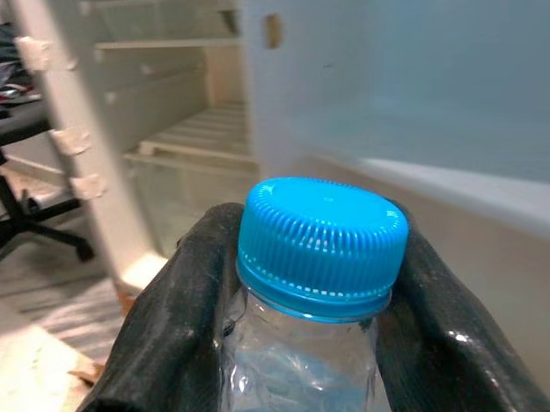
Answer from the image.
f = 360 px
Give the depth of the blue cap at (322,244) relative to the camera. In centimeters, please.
6.0

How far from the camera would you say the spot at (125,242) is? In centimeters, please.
66.1

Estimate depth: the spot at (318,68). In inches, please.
7.9

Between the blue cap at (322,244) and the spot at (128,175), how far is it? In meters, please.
0.639

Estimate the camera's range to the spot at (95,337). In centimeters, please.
86.9

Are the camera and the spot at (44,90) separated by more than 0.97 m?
Nope.

